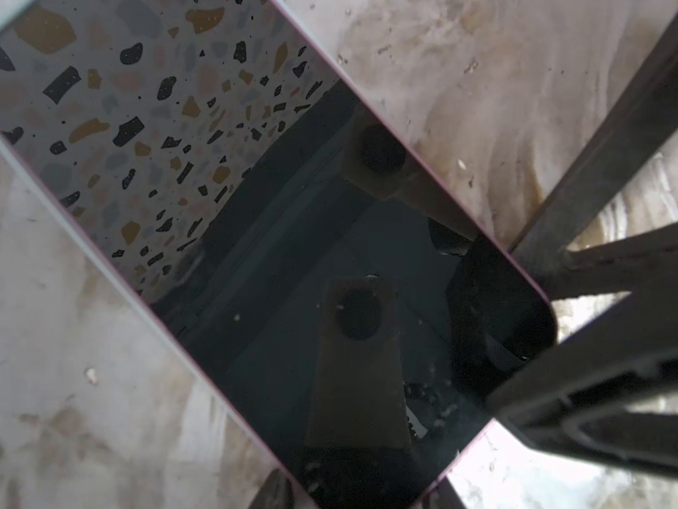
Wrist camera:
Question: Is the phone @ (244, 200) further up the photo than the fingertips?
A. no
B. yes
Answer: B

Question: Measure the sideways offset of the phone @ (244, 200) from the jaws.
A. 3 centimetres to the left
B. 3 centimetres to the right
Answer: A

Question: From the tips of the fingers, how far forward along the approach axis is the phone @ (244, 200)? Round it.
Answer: 4 centimetres.

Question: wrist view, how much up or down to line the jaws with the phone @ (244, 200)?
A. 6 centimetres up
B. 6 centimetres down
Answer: A

